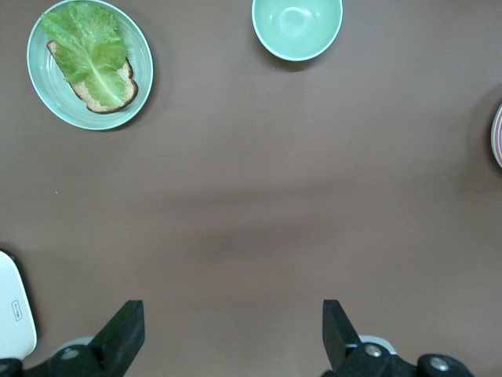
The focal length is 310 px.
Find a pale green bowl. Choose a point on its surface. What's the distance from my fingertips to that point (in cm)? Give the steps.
Where the fingertips would meet: pixel (234, 306), depth ~ 16.4 cm
Pale green bowl: pixel (296, 29), depth ~ 49.0 cm
Ahead = object depth - fingertip depth = 49.0 - 16.4 = 32.6 cm
Right of the fingertips ~ 8.1 cm
Down from the fingertips ~ -32.5 cm
Straight-line distance = sqrt(ahead**2 + right**2 + down**2) = sqrt(32.6**2 + 8.1**2 + (-32.5)**2) = 46.7 cm
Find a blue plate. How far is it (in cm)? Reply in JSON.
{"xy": [55, 92], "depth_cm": 50.2}
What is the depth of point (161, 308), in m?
0.600
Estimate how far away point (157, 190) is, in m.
0.552
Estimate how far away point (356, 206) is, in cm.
56.3
